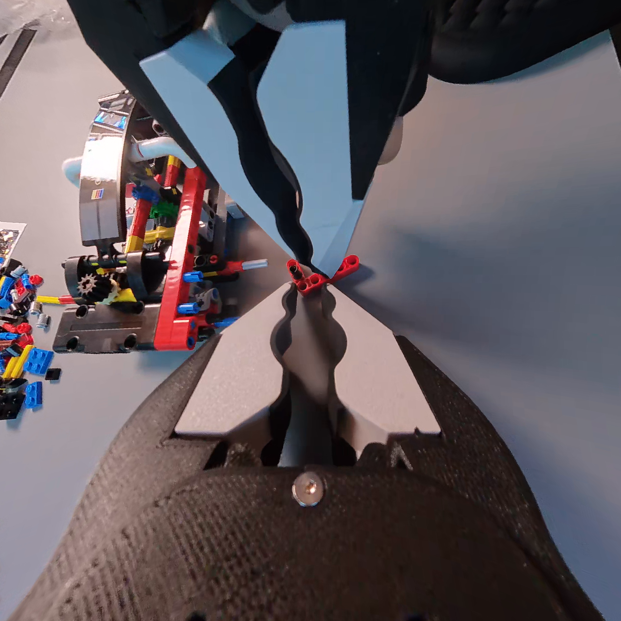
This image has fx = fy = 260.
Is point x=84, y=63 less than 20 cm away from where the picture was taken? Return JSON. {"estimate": false}
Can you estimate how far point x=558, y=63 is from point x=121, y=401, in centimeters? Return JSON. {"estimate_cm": 35}
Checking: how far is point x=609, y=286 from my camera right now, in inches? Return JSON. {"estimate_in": 5}
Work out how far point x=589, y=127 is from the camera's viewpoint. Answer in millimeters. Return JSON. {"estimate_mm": 150}
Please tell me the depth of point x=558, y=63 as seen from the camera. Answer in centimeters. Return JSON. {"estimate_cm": 17}
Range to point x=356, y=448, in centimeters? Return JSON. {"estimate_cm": 7}
